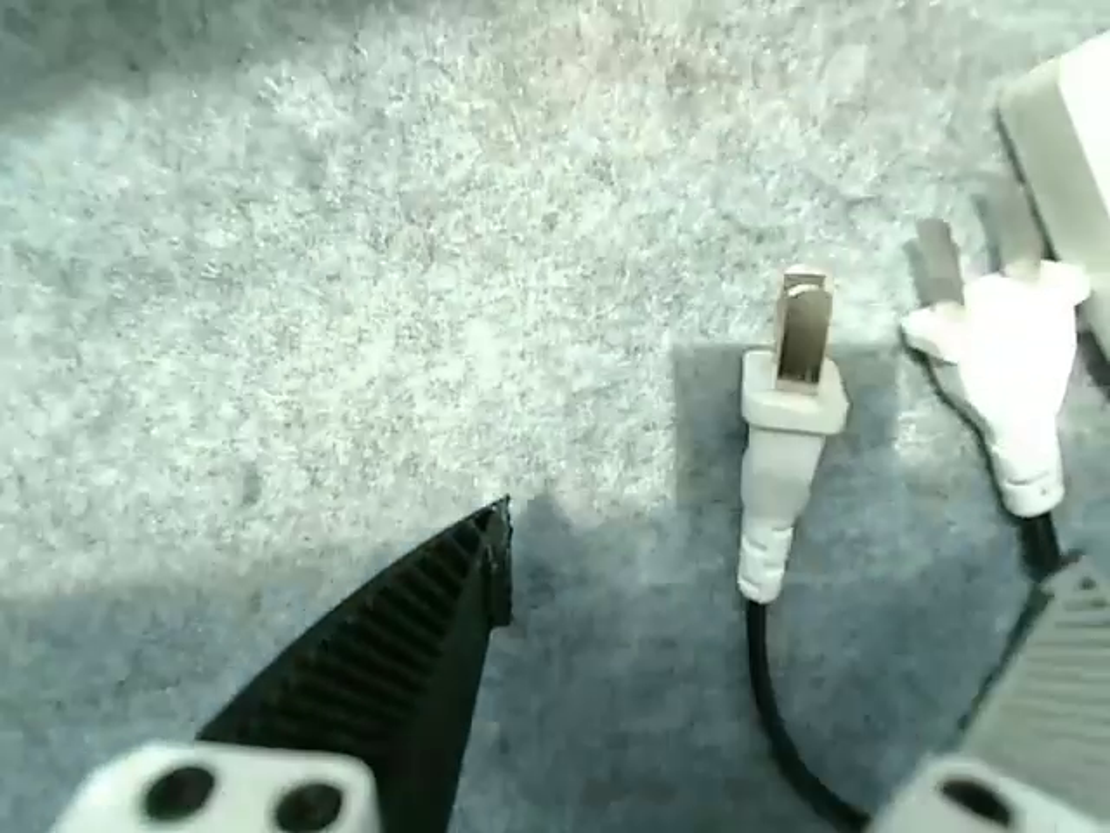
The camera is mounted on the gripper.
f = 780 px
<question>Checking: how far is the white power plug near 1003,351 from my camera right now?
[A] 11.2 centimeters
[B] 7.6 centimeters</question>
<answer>A</answer>
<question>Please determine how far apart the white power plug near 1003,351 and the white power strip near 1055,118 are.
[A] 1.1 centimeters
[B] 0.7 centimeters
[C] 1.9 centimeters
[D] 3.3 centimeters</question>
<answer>D</answer>
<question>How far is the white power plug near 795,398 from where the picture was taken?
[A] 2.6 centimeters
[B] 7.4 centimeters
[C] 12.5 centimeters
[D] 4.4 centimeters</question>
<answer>C</answer>
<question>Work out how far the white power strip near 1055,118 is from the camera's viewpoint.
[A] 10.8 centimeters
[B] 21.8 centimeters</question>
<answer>A</answer>
